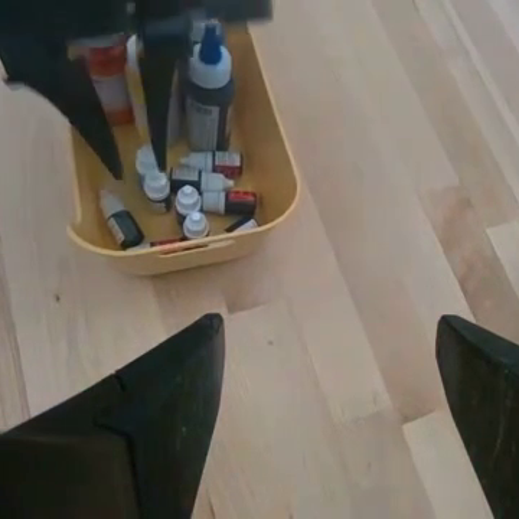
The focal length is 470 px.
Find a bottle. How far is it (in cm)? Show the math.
Pixel: (208, 88)
Endpoints: (186, 87), (234, 87)
Size in pixels = 234 - 186 = 48 px
Physical size ~ 3.2 cm
Depth = focal length * physical size / size in pixels = 470 * 3.2 / 48 = 31.3 cm
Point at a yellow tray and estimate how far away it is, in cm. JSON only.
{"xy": [270, 179], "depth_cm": 34.7}
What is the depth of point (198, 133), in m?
0.354
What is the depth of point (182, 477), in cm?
7.5
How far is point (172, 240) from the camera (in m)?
0.346
